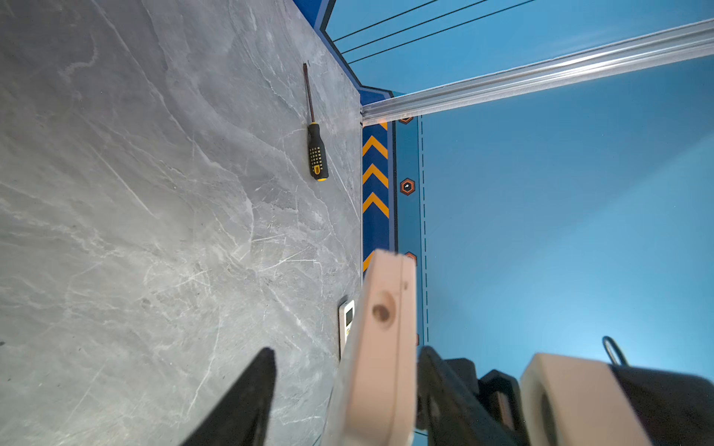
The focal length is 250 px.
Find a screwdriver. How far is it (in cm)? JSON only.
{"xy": [316, 151], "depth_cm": 43.8}
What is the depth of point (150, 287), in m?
0.217
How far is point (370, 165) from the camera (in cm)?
77.5
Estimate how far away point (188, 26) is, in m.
0.256
